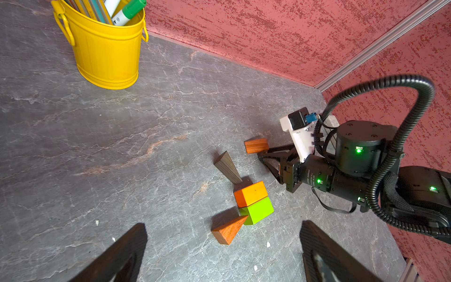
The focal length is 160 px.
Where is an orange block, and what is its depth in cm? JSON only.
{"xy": [251, 194], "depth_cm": 30.4}
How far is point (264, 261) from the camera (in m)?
0.296
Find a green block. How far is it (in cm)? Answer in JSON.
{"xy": [260, 209], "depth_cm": 30.3}
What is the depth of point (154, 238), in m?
0.227
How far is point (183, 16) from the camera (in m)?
0.387
